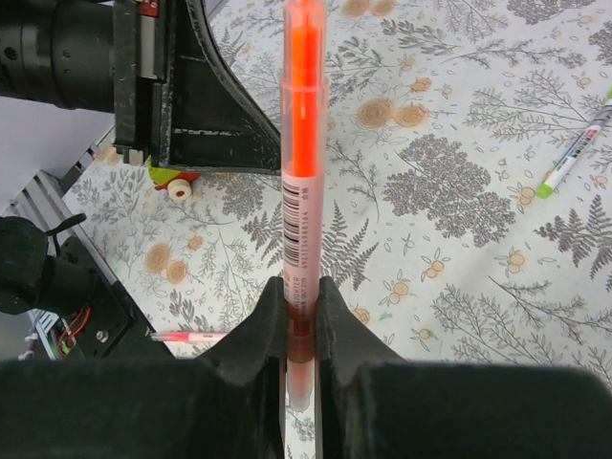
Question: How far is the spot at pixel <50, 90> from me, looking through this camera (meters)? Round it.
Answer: Around 0.21 meters

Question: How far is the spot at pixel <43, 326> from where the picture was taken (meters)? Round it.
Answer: Around 0.54 meters

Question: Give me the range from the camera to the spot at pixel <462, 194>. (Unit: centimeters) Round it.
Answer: Around 37 centimeters

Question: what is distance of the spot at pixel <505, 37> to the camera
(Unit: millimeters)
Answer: Around 416 millimeters

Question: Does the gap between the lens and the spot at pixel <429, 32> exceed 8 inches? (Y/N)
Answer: Y

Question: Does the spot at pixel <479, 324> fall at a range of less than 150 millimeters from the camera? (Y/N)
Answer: N

